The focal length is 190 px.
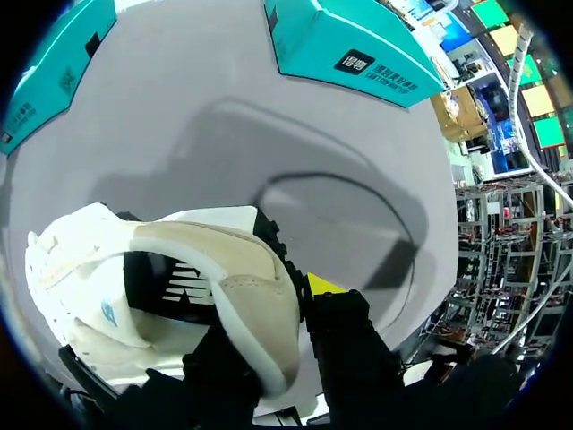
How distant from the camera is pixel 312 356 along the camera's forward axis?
0.788ft

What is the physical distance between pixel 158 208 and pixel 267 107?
20.0 centimetres

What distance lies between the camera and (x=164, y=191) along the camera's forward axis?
0.626 ft

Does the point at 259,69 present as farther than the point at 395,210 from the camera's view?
No

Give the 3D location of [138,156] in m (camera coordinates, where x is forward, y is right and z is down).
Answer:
(0.177, -0.193, -0.063)

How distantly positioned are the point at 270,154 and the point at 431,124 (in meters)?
0.582

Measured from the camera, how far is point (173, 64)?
0.193m

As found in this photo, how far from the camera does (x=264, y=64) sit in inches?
9.89

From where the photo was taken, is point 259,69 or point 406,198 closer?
point 259,69

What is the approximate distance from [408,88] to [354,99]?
142 mm

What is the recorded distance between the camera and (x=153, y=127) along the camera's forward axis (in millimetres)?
186

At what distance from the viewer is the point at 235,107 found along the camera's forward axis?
23.0 cm

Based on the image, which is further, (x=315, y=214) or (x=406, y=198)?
(x=406, y=198)

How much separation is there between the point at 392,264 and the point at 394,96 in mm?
369

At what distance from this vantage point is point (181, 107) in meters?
0.201

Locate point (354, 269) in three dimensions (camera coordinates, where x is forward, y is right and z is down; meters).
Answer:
(0.283, 0.104, 0.102)

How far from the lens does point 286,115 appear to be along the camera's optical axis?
0.849 feet
